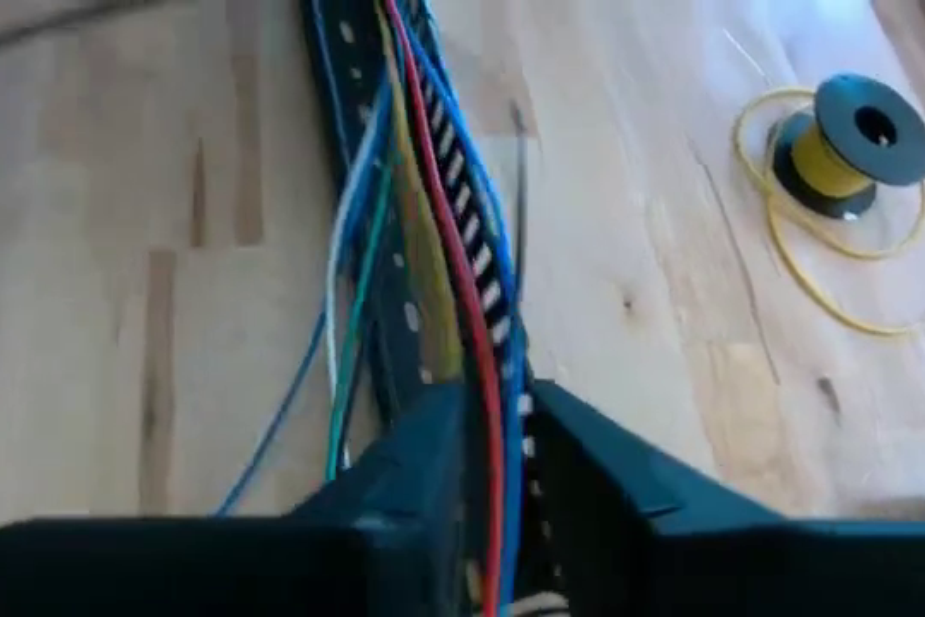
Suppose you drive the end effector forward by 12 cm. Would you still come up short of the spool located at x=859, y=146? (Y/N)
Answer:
Y
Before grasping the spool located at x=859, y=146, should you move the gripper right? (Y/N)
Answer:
Y
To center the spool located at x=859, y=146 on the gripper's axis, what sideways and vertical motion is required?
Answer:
18.9 cm to the right and 3.7 cm up
